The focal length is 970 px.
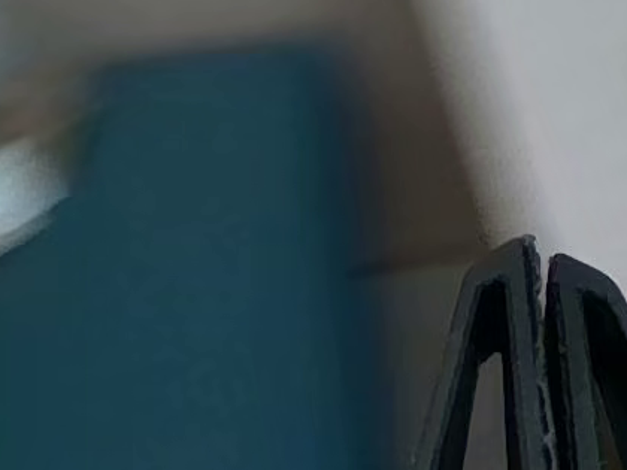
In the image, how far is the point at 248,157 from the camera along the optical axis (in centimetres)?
119.1

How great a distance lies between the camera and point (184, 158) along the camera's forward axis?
1.20m

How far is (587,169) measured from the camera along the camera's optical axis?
0.53 meters

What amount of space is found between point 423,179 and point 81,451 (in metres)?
1.00

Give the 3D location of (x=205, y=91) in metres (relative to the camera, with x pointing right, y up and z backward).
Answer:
(-0.138, 0.191, -1.363)

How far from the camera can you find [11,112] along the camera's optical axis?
116.3 cm

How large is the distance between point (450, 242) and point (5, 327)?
972 millimetres

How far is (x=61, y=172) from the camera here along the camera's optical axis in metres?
1.21

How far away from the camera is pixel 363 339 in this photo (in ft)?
2.92

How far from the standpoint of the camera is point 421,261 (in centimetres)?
178.9

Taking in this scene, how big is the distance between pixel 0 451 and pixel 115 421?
9.3cm

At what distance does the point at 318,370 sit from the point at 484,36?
1.067ft

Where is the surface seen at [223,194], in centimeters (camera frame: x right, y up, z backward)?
(-9.6, 4.4, -112.3)

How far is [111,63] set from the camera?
1475 millimetres

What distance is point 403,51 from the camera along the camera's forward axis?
5.075ft

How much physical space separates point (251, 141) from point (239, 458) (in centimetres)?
53.1

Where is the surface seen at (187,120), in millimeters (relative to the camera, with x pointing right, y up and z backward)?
(-154, 145, -1290)
